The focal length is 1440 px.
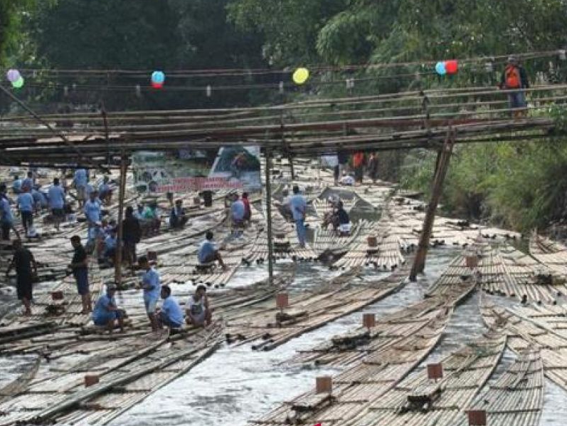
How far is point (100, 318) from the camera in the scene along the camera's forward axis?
2285 cm

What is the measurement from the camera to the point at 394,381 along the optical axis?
17.4 meters

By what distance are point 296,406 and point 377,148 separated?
12052 millimetres

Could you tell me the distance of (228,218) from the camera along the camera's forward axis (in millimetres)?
39193

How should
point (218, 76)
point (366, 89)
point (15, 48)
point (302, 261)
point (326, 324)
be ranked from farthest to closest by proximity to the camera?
1. point (218, 76)
2. point (366, 89)
3. point (15, 48)
4. point (302, 261)
5. point (326, 324)

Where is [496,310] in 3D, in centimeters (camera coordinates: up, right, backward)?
(-158, 343, -2334)

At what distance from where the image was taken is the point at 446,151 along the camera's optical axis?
89.7 feet

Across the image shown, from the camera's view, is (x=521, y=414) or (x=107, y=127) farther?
(x=107, y=127)

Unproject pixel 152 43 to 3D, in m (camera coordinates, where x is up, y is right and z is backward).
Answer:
(6.84, -5.28, -58.18)

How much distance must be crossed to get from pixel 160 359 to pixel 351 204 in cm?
2240

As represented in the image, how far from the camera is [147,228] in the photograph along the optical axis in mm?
36853

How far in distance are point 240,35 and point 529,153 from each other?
84.7 feet

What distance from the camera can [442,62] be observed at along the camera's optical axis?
32.7 metres

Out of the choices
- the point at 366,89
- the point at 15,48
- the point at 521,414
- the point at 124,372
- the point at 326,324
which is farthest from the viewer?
the point at 366,89

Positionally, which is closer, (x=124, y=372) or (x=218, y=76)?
(x=124, y=372)

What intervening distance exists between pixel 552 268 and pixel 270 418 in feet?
41.0

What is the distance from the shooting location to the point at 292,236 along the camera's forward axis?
3611cm

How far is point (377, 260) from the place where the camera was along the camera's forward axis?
30.6 meters

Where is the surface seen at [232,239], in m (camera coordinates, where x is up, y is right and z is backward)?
(-0.65, -1.22, -34.97)

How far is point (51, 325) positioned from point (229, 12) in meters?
34.6

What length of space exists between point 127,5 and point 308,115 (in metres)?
30.9

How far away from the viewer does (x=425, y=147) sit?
27666mm

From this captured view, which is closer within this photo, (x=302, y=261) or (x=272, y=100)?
(x=302, y=261)
